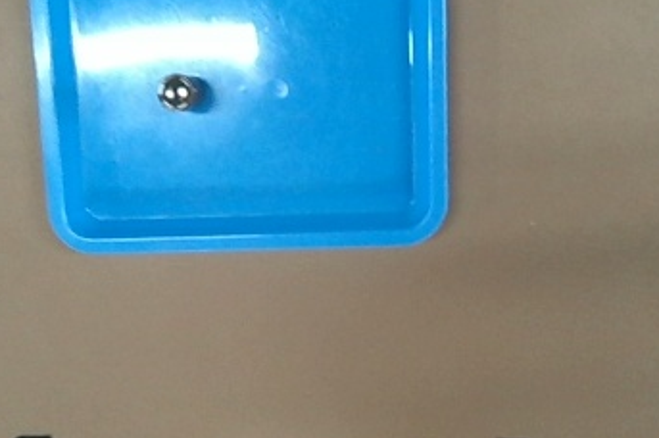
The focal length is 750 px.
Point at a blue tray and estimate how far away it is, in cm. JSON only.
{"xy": [244, 75], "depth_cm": 63.0}
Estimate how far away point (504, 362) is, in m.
0.666
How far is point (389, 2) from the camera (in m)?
0.619
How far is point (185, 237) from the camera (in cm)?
62.9
